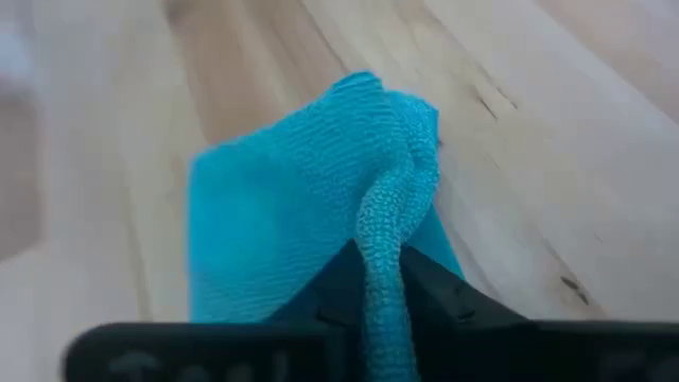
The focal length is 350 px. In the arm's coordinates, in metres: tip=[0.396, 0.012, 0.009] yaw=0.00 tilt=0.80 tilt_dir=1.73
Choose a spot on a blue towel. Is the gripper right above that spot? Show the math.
Blue towel: at (392, 216)
Spot straight below the gripper: (374, 251)
Error right in the picture ~ 0.006 m
Error up in the picture ~ 0.007 m
Picture right, in the arm's axes = (cos(yaw), sin(yaw)) = (cos(0.00), sin(0.00)) = (1.000, 0.000)
Picture up, in the arm's axes = (-sin(yaw), cos(yaw)) = (0.000, 1.000)
Move = error right * picture right + error up * picture up = 0.006 * (1.000, 0.000) + 0.007 * (0.000, 1.000) = (0.006, 0.007) m
Target = tip + move = (0.396, 0.012) + (0.006, 0.007) = (0.402, 0.019) m
Distance to move = sqrt(0.006**2 + 0.007**2) = 0.009 m
Lined up (within 0.02 m)? 0.009 < 0.02, so yes
